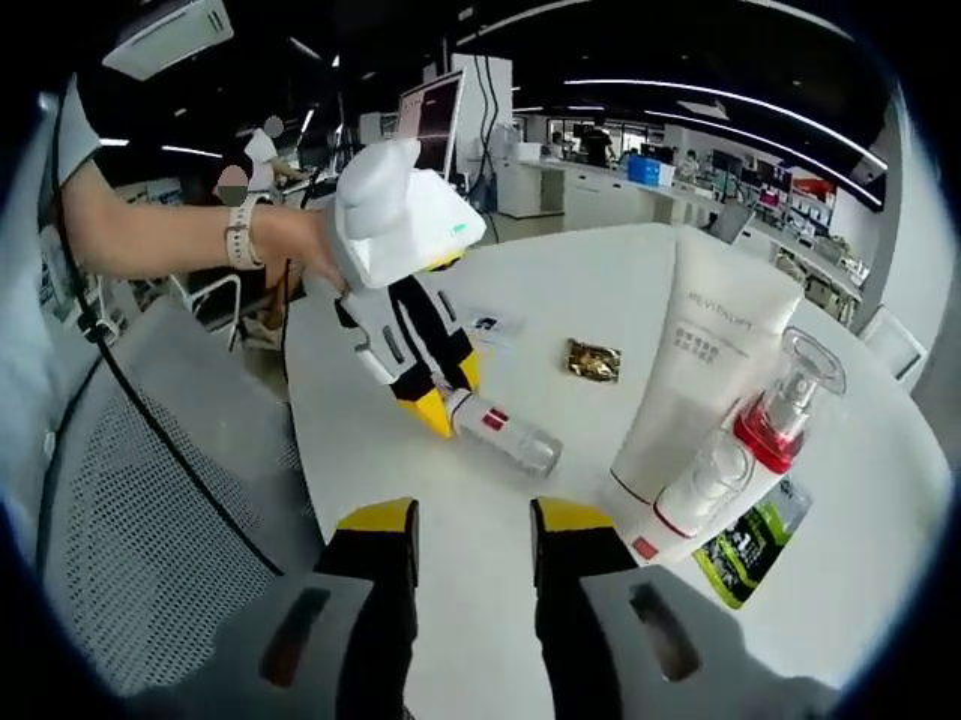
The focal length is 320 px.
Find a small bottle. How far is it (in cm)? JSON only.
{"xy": [526, 443], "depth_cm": 21.2}
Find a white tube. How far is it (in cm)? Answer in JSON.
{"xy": [732, 303], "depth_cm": 9.7}
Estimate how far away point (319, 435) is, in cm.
25.6
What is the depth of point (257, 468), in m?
0.22
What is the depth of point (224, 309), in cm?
112.5
